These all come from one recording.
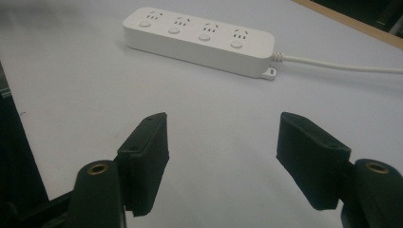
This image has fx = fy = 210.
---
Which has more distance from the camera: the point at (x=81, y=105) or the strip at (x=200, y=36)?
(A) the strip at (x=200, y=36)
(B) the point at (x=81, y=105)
(A)
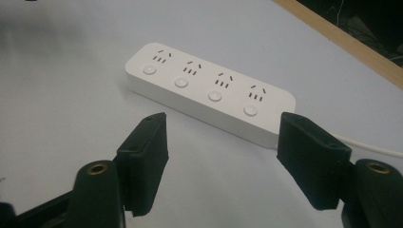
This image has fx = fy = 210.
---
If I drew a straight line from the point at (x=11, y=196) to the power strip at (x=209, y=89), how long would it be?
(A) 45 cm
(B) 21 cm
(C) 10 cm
(B)
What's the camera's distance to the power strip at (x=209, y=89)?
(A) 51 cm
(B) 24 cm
(B)
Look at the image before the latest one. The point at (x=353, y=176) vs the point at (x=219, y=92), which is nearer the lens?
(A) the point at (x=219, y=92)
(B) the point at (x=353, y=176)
(B)
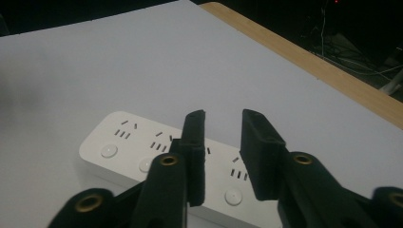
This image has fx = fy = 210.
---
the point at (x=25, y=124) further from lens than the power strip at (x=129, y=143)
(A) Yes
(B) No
(A)
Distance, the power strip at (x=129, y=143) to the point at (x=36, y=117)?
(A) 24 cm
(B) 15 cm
(B)
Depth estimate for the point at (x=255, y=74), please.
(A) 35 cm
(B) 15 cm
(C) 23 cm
(A)
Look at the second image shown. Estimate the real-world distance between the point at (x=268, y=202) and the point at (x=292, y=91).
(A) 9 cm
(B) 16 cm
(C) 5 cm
(B)
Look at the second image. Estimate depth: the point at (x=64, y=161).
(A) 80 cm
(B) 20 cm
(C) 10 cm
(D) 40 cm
(B)
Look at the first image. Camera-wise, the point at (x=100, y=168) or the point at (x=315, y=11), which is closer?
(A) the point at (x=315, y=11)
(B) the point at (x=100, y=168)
(B)
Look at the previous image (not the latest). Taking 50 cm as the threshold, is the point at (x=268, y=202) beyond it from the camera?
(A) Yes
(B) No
(B)
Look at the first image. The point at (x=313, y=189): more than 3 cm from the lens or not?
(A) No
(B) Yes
(B)
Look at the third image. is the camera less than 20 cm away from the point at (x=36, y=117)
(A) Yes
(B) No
(B)
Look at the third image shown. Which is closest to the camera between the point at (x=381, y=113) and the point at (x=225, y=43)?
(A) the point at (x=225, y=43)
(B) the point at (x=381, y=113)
(B)
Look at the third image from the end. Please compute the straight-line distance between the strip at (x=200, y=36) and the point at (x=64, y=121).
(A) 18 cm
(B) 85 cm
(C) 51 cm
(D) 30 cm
(A)
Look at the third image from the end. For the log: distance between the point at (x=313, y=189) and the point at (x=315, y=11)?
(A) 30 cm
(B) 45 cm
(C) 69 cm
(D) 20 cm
(B)
